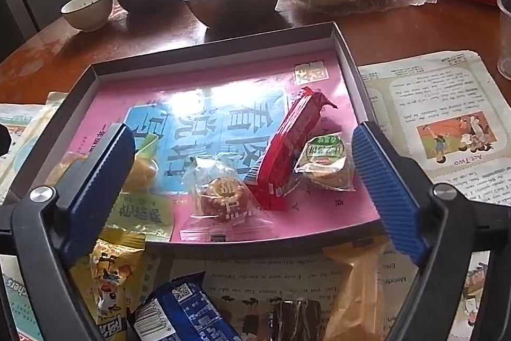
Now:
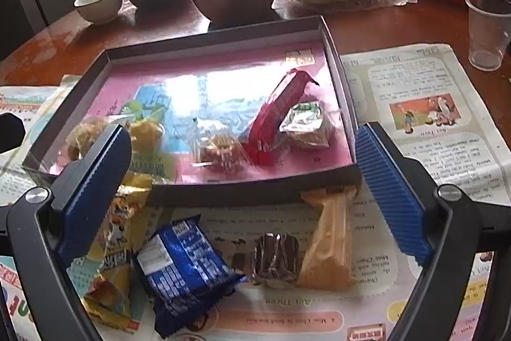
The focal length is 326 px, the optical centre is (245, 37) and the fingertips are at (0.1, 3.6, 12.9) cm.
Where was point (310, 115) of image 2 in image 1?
[330, 152]
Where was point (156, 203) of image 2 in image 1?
[152, 255]
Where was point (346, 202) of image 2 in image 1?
[378, 259]
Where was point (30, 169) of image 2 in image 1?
[15, 197]
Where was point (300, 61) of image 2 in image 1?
[312, 76]
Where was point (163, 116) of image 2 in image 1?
[155, 149]
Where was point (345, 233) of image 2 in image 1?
[376, 297]
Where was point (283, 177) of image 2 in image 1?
[302, 236]
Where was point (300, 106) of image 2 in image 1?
[318, 139]
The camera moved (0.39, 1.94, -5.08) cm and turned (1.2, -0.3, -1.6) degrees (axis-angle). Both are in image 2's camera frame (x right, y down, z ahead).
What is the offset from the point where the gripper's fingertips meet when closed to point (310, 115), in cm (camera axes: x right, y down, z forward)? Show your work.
In image 1: (330, 152)
Lens distortion: too large to triangulate
Estimated depth: about 24.9 cm
Right of the camera: about 5.1 cm
Down from the camera: about 6.2 cm
From the fingertips = (right, down, depth) - fingertips = (5.1, 6.2, 24.9) - (0.1, 3.6, 12.9) = (5.0, 2.6, 12.0) cm
Is that point where the fingertips would close? no
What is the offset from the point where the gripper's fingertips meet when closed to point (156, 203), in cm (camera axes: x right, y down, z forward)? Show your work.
In image 1: (152, 255)
Lens distortion: too large to triangulate
Estimated depth: about 23.0 cm
Right of the camera: about -7.1 cm
Down from the camera: about 13.3 cm
From the fingertips = (right, down, depth) - fingertips = (-7.1, 13.3, 23.0) - (0.1, 3.6, 12.9) = (-7.2, 9.7, 10.1) cm
Is that point where the fingertips would close? no
